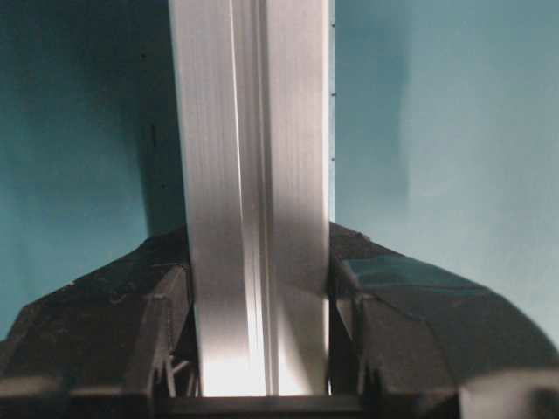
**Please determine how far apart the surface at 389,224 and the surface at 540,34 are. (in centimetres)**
About 6.8 cm, straight-line.

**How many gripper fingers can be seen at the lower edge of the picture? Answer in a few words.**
Two gripper fingers

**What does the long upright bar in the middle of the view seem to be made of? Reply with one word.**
Metal

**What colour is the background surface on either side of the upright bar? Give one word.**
Teal

